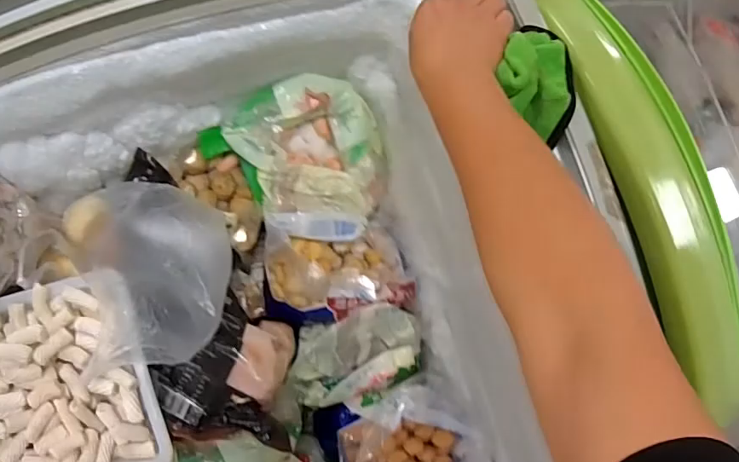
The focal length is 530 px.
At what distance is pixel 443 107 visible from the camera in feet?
1.26

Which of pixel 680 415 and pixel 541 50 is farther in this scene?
pixel 541 50

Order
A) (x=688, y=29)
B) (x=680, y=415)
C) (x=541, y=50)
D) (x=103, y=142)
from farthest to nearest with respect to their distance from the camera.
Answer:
1. (x=688, y=29)
2. (x=103, y=142)
3. (x=541, y=50)
4. (x=680, y=415)

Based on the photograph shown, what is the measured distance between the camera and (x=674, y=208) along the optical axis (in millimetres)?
418

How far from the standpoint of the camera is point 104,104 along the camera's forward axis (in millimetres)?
498

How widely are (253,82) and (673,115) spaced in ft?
1.54

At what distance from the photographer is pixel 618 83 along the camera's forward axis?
1.502ft

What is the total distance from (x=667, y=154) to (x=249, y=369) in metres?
0.50

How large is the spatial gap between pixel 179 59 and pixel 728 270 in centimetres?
57.5

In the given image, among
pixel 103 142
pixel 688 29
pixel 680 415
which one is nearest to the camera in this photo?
pixel 680 415

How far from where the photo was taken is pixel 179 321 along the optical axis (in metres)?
0.49

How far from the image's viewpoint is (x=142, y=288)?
0.48m

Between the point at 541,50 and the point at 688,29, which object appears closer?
the point at 541,50

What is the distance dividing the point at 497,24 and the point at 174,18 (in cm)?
29.9

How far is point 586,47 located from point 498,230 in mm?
269

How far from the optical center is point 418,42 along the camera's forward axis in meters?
0.41

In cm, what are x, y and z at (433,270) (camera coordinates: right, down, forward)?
(8.7, 5.3, 70.6)

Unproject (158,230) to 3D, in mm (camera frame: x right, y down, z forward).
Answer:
(-230, -2, 538)

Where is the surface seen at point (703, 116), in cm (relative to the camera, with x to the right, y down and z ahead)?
(59.4, -21.3, 78.3)

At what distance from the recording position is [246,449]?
59.4 centimetres

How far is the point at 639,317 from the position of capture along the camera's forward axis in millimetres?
247

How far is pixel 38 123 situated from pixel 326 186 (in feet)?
1.19

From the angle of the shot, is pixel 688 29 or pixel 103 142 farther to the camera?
pixel 688 29
